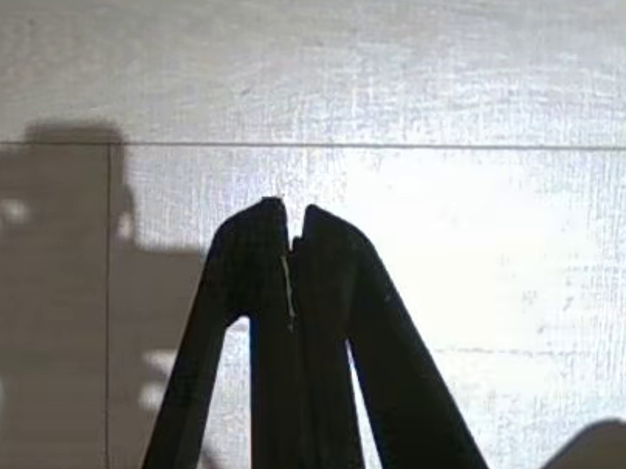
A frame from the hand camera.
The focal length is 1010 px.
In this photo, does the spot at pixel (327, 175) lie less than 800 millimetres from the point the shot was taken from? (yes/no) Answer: yes
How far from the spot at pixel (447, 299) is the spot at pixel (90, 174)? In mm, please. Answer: 226
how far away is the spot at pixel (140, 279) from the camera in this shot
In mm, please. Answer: 601
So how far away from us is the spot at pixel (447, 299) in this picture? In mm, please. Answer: 615
